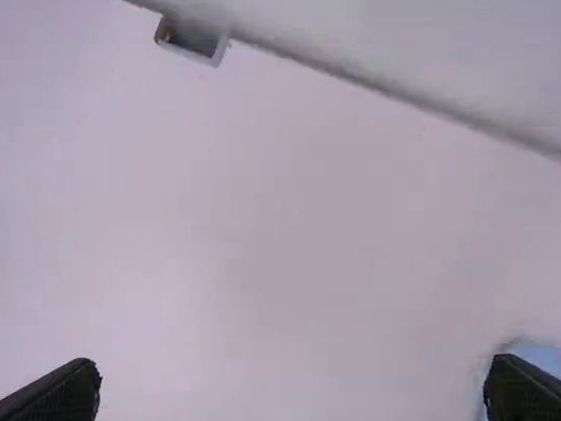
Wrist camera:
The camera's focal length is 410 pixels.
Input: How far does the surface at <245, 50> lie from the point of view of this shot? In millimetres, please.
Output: Somewhere near 396 millimetres.
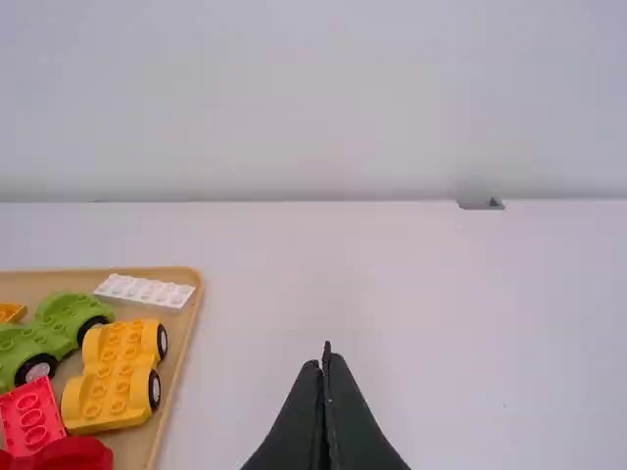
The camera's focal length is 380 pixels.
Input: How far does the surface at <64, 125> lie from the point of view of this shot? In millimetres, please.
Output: Somewhere near 525 millimetres.
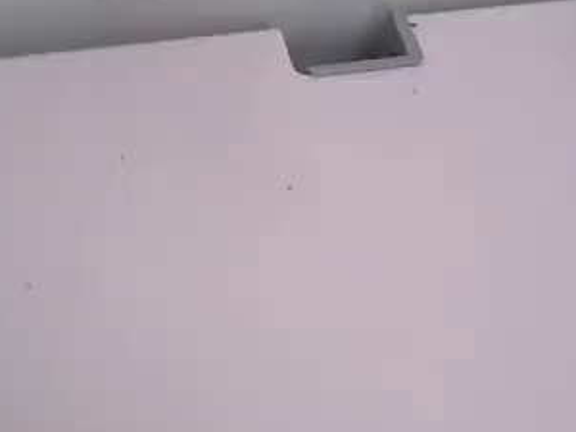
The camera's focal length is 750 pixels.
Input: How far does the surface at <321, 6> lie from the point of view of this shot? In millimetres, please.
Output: Somewhere near 398 millimetres.
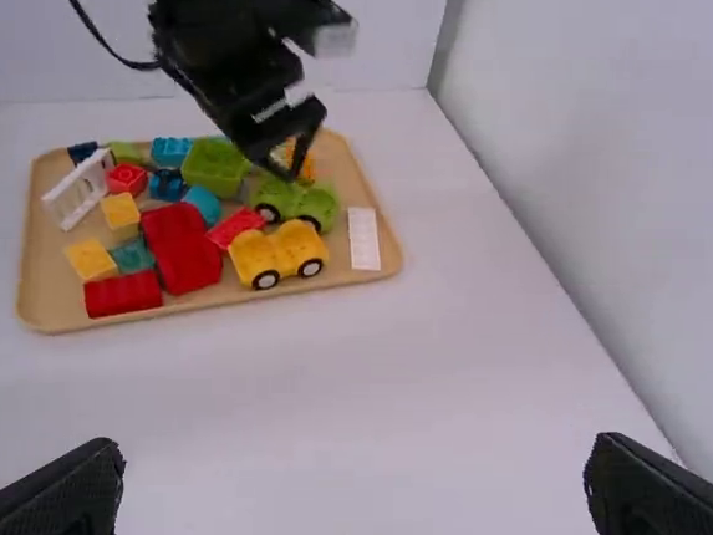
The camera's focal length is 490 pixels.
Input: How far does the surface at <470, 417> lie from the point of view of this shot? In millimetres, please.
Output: Somewhere near 434 millimetres.
